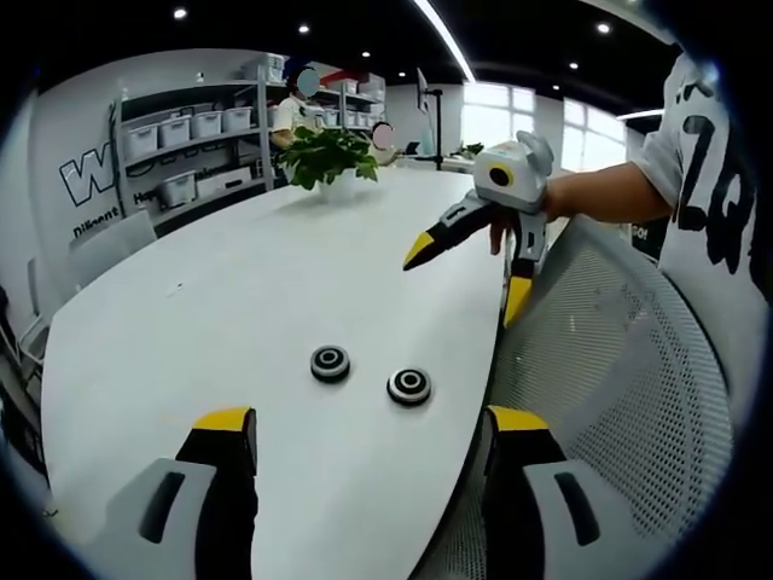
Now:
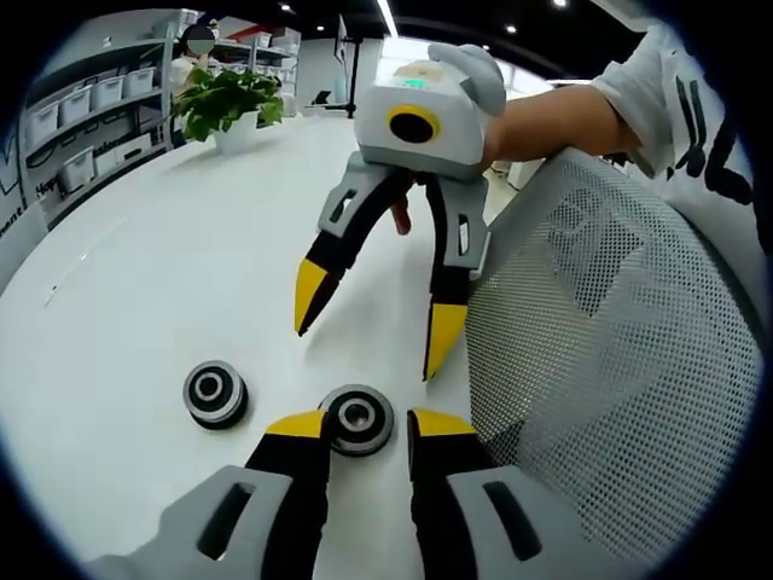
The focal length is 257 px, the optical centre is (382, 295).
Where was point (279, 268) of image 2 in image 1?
[378, 300]
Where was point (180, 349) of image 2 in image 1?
[307, 339]
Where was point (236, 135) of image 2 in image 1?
[338, 187]
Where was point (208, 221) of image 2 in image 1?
[324, 261]
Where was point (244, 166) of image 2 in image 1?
[348, 217]
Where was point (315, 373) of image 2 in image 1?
[393, 361]
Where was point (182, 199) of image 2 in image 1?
[299, 240]
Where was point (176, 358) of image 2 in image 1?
[304, 343]
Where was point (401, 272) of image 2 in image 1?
[459, 310]
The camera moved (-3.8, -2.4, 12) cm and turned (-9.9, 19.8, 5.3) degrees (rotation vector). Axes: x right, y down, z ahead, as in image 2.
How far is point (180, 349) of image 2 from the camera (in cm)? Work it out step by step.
Same point in image 1: (307, 339)
Lens distortion: too large to triangulate
Depth ≈ 14.9 cm
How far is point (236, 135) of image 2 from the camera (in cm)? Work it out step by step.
Same point in image 1: (338, 187)
Lens distortion: too large to triangulate
Depth ≈ 55.1 cm
